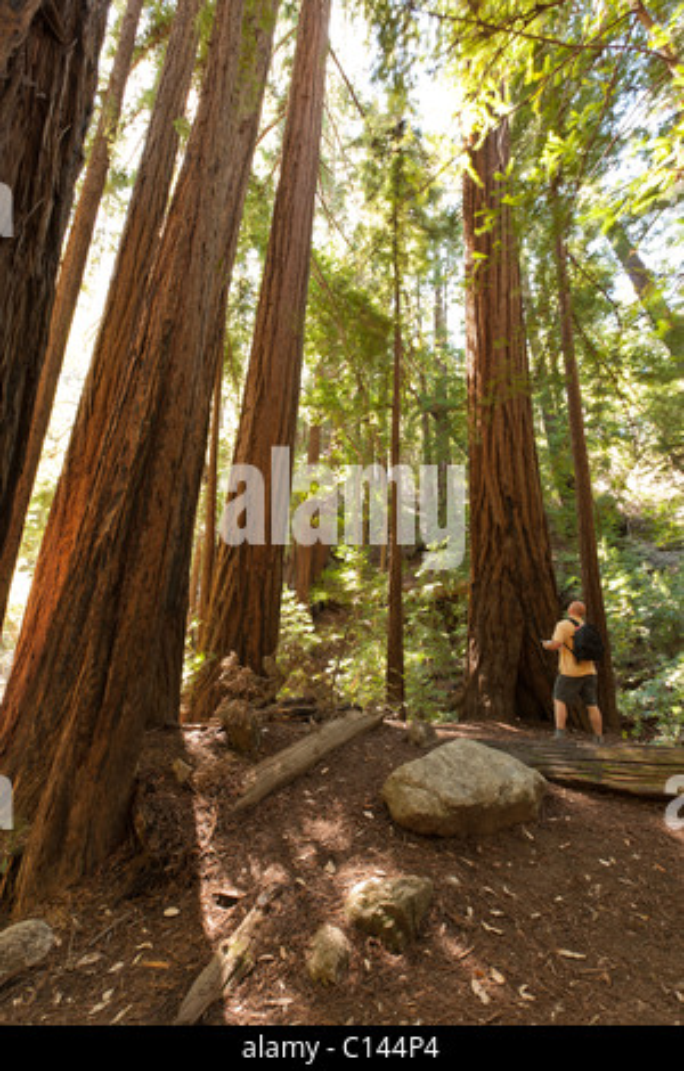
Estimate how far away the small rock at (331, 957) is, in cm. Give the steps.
Opposite edges: (327, 922), (327, 985)
Real size ≈ 23.1 cm
Size in the image = 985 - 922 = 63 px
Focal length ≈ 510 px
Depth = focal length * real size / size in the image = 510 * 23.1 / 63 = 187.0 cm
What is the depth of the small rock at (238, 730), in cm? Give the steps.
Opposite edges: (232, 699), (249, 755)
Real size ≈ 36.0 cm
Size in the image = sqrt((249 - 232)^2 + (755 - 699)^2) = 59 px
Depth = focal length * real size / size in the image = 510 * 36.0 / 59 = 311.2 cm
